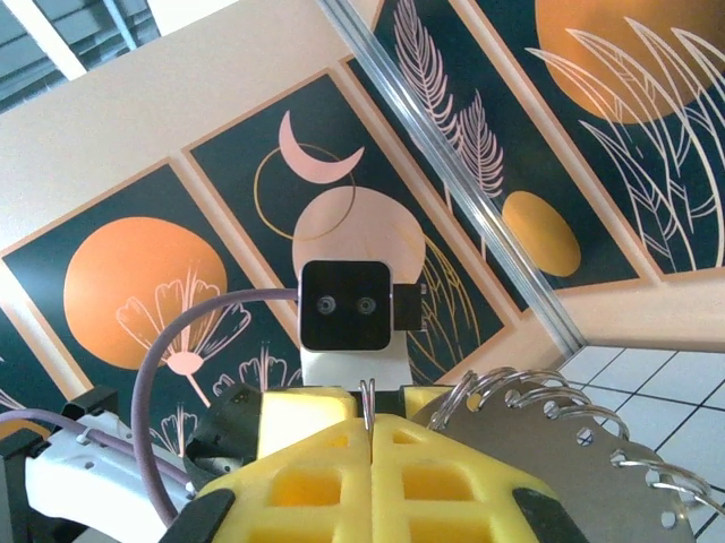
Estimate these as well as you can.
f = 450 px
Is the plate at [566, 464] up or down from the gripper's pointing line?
down
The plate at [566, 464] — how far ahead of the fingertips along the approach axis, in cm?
approximately 1.9 cm
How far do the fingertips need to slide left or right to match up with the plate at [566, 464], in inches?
2.1 in to the right
